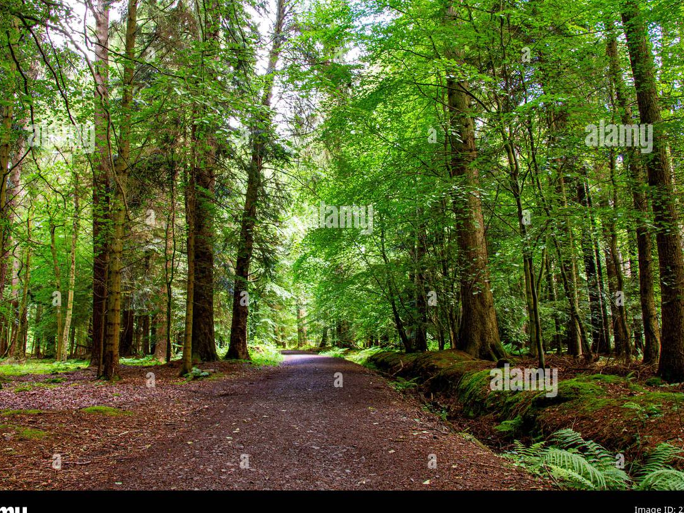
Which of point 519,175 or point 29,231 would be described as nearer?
point 519,175

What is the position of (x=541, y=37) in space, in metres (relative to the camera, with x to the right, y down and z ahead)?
(3.13, -3.45, 5.79)

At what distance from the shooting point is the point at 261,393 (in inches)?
330

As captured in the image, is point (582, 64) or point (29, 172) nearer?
point (582, 64)

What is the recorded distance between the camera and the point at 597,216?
21.9ft

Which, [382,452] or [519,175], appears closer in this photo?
[382,452]

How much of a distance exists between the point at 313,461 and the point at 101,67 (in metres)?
5.31

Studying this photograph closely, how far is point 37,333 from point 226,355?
15.6 m

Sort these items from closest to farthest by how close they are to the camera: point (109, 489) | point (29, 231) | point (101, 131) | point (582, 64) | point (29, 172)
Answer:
1. point (109, 489)
2. point (101, 131)
3. point (582, 64)
4. point (29, 231)
5. point (29, 172)

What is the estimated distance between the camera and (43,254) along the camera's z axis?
45.8ft

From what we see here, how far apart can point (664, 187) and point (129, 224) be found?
1242cm

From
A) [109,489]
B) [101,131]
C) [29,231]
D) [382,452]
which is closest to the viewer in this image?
[109,489]

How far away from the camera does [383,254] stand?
13.4m

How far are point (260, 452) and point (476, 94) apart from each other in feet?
30.4

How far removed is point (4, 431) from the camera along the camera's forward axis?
4531 mm

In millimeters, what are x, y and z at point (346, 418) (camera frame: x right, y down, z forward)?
(68, 2648, 6161)

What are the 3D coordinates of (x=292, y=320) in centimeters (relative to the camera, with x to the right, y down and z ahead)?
(-511, 657, 3849)

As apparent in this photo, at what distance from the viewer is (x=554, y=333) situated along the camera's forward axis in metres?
12.0

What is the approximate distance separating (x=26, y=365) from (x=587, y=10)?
65.0 ft

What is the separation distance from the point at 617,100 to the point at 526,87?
4005 millimetres

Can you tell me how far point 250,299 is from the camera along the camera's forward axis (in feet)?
55.0

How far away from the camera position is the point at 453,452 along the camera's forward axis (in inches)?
177

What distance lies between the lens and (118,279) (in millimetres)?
8577
